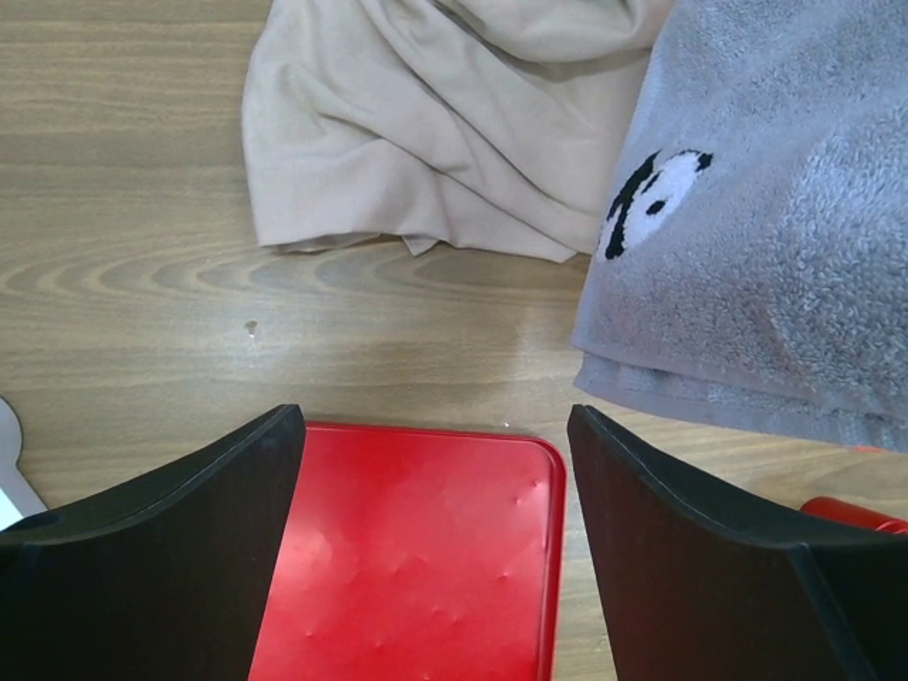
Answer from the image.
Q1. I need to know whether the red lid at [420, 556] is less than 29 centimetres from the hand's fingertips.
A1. yes

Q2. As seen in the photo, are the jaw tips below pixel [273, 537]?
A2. no

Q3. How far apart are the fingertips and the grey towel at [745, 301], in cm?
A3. 8.0 centimetres

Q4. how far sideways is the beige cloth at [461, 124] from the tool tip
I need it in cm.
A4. right by 0.9 centimetres

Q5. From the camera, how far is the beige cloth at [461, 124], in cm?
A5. 30.4 centimetres

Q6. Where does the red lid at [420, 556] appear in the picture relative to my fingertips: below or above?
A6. below

